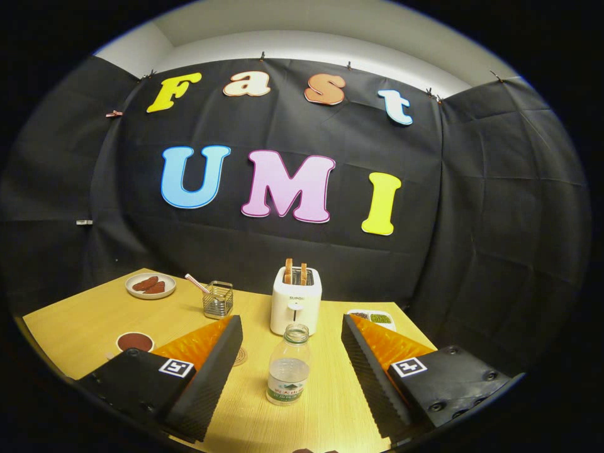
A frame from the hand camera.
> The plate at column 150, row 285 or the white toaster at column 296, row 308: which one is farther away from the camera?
The plate
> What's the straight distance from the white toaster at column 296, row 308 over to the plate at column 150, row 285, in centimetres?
55.2 cm
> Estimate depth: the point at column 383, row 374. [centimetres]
6.2 cm
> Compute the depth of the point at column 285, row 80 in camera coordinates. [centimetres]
78.7 cm
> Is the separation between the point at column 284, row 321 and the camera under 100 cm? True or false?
True
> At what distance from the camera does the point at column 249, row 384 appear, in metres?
0.261 m
